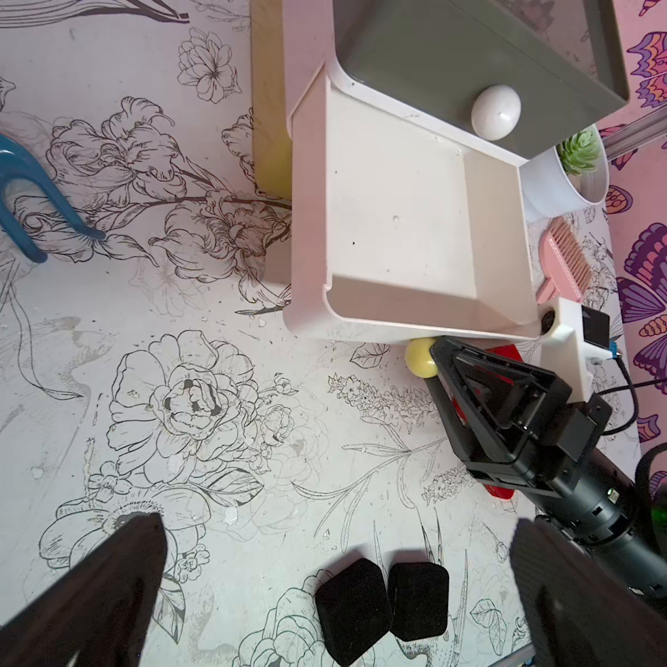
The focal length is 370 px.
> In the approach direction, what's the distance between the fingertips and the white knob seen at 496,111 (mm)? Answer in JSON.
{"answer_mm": 194}
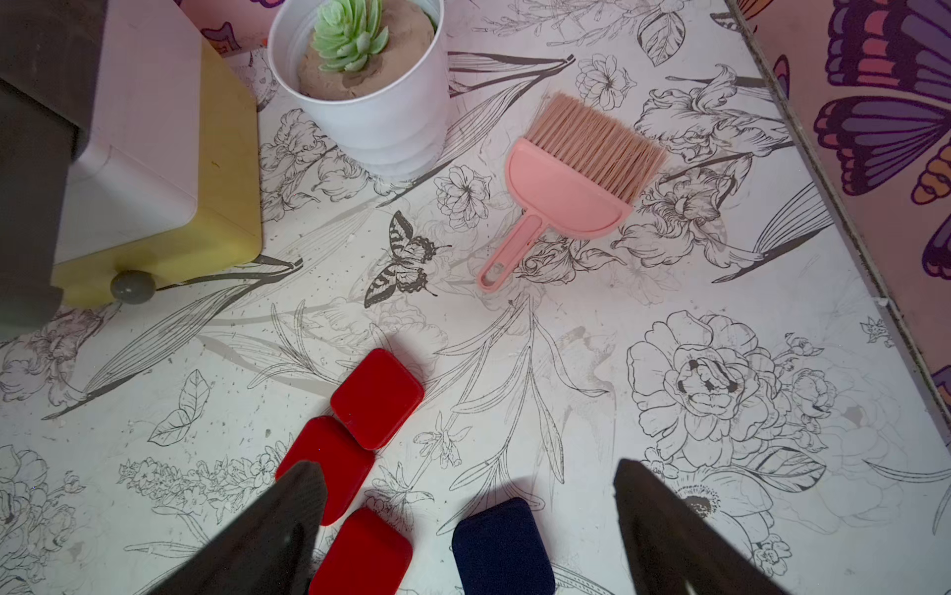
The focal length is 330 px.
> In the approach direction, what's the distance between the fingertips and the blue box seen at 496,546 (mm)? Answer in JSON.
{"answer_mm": 67}
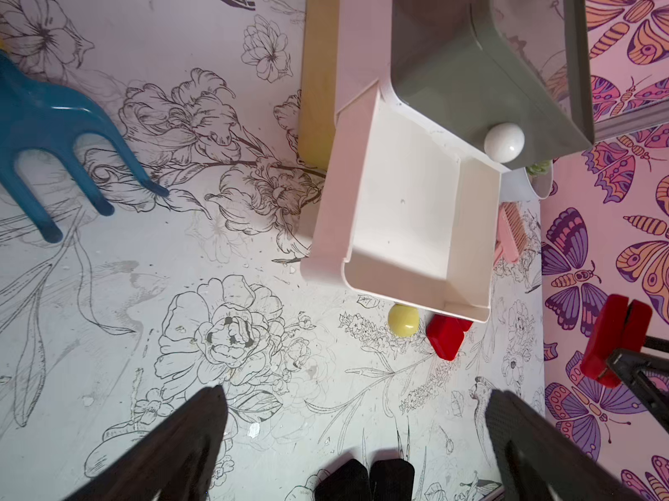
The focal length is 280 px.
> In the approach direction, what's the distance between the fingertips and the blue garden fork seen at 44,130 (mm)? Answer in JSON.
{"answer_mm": 139}
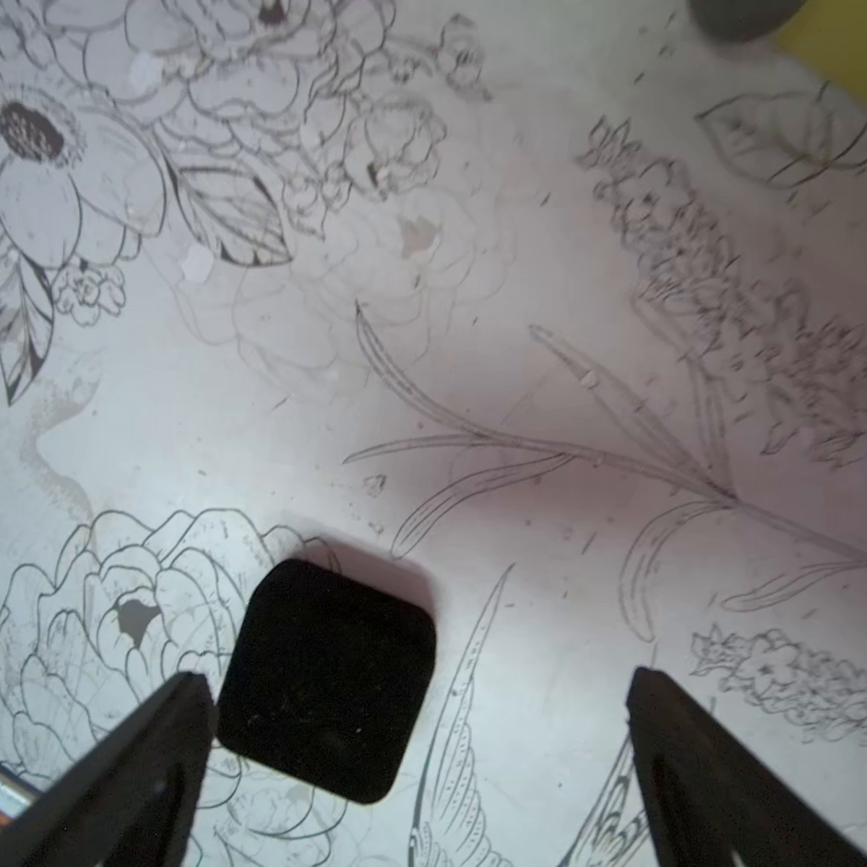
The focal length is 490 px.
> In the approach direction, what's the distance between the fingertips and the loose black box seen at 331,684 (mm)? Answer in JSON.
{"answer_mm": 33}
